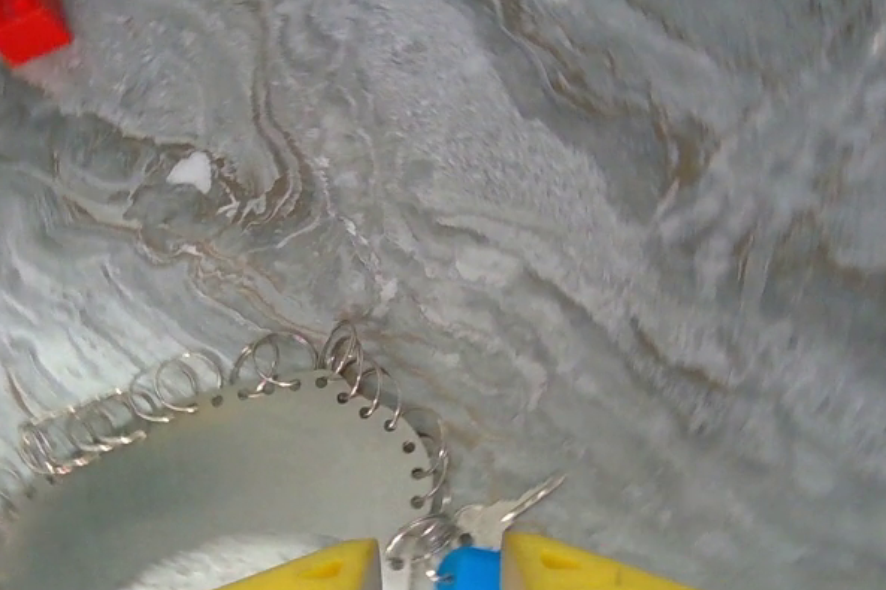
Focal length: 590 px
Question: Which sideways error, right or left from the camera's view, does the gripper have when the red block located at column 20, row 18 is the reference?
Answer: right

Question: Suppose the image were accidentally flipped left-to-right. On which side of centre would the red block located at column 20, row 18 then be, right or left?
Answer: right

